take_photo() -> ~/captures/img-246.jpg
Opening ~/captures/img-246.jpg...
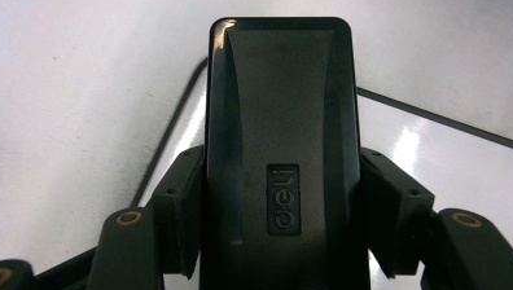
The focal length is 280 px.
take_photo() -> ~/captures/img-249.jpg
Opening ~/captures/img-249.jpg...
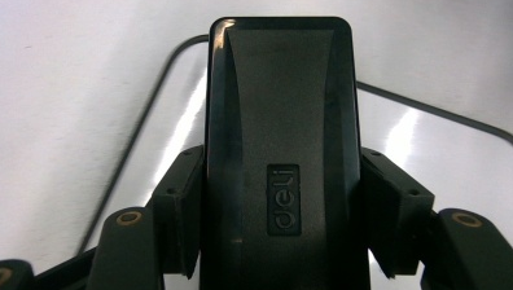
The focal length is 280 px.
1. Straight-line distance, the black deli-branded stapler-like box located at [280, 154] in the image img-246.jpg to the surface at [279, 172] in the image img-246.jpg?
They're about 0.2 inches apart.
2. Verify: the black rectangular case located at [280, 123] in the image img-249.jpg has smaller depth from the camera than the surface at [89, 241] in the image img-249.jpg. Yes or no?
Yes.
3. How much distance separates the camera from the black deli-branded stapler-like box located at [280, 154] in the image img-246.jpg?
It's about 3.2 inches away.
